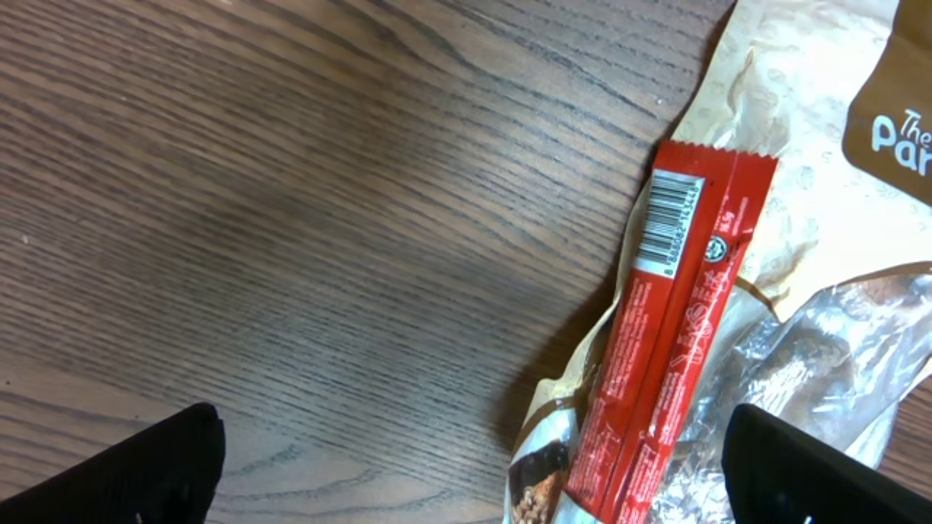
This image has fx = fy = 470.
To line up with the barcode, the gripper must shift right.
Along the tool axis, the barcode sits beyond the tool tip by 7 cm.
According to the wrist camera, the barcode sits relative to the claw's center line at 3 cm up.
